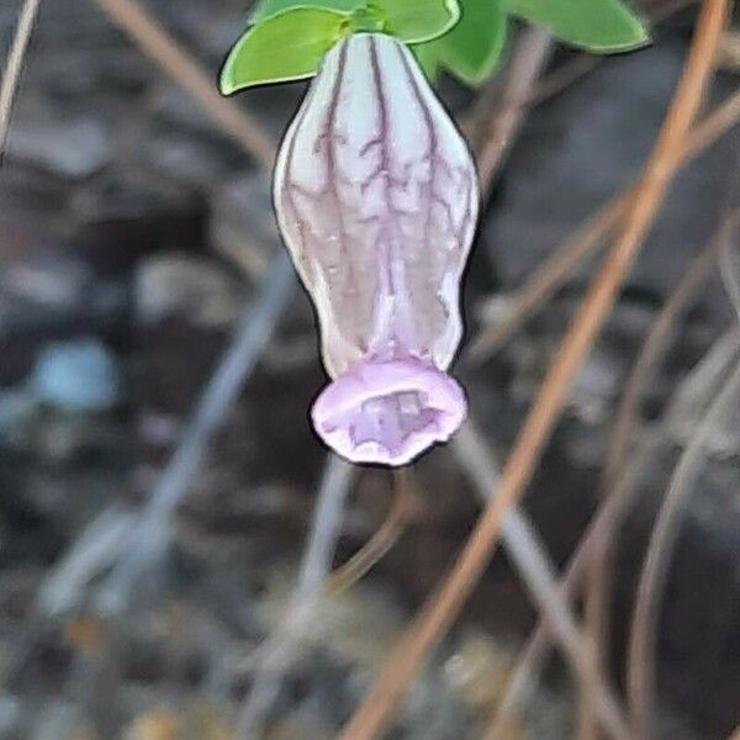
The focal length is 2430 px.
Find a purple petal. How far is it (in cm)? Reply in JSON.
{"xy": [389, 411], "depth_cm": 11.2}
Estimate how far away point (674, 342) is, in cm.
17.7
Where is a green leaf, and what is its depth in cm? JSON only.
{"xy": [281, 48], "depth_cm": 11.9}
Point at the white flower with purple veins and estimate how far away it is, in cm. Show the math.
Location: (381, 248)
Endpoints: (366, 33), (396, 463)
Apparent size = √((396 − 366)² + (463 − 33)²) = 431 px
Physical size ≈ 2.0 cm
Distance from the camera = focal length × physical size / apparent size = 2430 × 2.0 / 431 = 11.3 cm
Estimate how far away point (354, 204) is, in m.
0.11
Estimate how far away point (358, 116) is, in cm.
11.4
